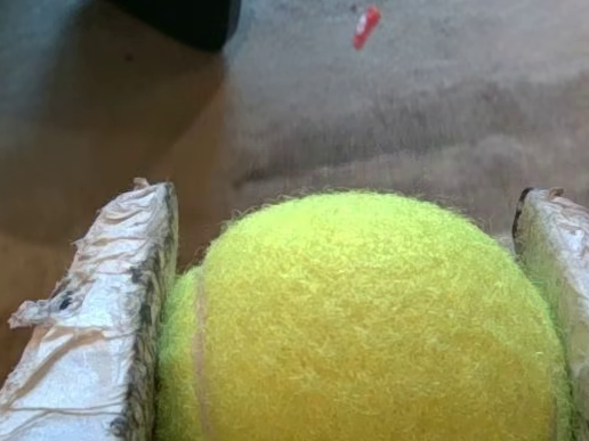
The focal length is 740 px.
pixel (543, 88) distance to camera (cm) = 90.9
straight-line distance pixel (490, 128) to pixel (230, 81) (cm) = 31.7
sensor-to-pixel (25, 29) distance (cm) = 93.3
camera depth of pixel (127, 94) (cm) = 88.8
